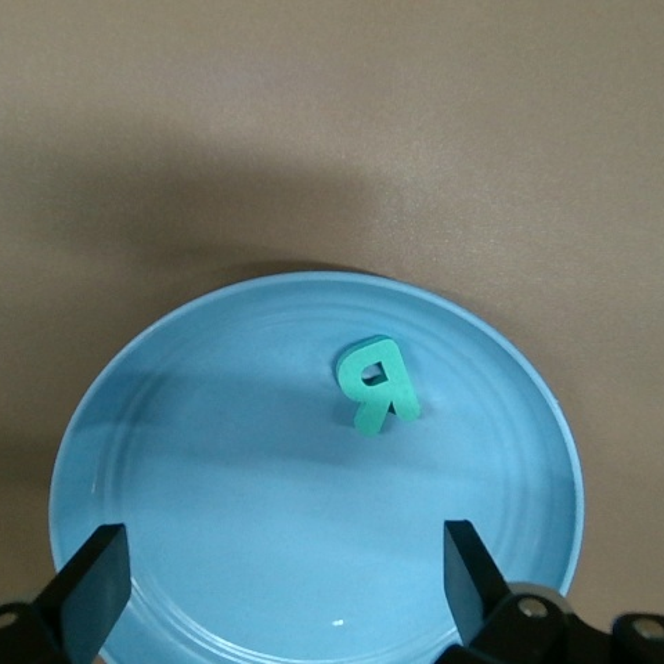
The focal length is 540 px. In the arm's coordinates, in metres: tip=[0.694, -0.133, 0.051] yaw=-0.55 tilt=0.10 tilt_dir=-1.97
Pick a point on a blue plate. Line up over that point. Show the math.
Blue plate: pixel (287, 529)
Where the gripper would land: (292, 459)
Offset right in the picture ~ -0.003 m
Offset up in the picture ~ -0.030 m
Picture right, in the arm's axes = (cos(yaw), sin(yaw)) = (cos(-0.55), sin(-0.55)) = (0.853, -0.523)
Picture up, in the arm's axes = (-sin(yaw), cos(yaw)) = (0.523, 0.853)
Move = offset right * picture right + offset up * picture up = -0.003 * (0.853, -0.523) + (-0.030) * (0.523, 0.853) = (-0.018, -0.024) m
Target = tip + move = (0.694, -0.133) + (-0.018, -0.024) = (0.676, -0.157) m
Distance to move = sqrt((-0.018)**2 + (-0.024)**2) = 0.030 m
Lined up already (within 0.02 m)? 0.030 >= 0.02, so no
